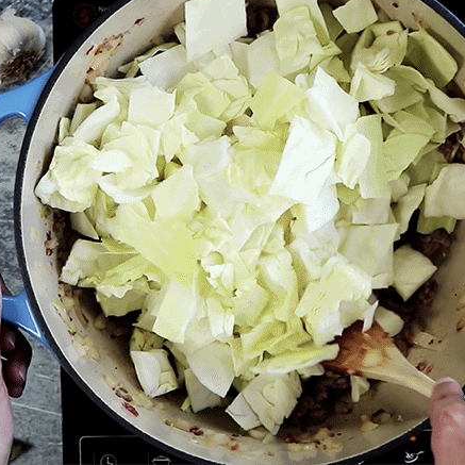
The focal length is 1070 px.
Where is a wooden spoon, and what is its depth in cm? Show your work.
Position in the image: (377, 359)
Edge pixels: (335, 339), (433, 385)
Apparent size = √((433 − 335)² + (385 − 339)²) = 108 px
True size ≈ 6.1 cm
Depth = focal length × true size ÷ apparent size = 1070 × 6.1 ÷ 108 = 60.4 cm
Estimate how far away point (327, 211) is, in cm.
60.6
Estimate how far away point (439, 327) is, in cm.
62.3
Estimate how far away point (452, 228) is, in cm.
62.8
